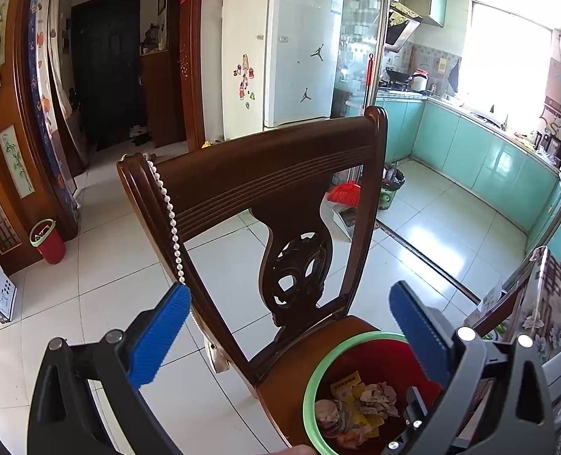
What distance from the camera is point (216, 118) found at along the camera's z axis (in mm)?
1556

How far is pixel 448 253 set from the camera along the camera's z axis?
1.379 m

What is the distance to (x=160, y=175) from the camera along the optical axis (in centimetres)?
20.6

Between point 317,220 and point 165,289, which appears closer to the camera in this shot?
point 317,220

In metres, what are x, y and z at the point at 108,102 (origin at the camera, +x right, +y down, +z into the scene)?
(-2.261, -1.571, 2.262)

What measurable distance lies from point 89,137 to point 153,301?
278.4cm

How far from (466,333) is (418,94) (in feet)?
8.789

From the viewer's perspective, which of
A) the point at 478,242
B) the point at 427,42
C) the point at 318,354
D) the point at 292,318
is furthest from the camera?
the point at 427,42

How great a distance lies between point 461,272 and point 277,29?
1.756 m

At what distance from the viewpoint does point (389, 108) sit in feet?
5.698

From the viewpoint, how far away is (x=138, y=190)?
0.614ft

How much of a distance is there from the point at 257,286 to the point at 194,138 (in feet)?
3.636

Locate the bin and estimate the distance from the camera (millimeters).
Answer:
(312, 385), 299 millimeters

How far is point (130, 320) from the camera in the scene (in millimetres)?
998

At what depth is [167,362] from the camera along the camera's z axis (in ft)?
2.848

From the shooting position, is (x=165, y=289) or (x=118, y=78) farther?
(x=118, y=78)

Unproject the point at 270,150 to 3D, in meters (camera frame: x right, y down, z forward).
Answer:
(-0.013, -0.091, 0.281)

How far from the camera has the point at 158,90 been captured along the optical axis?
2022mm
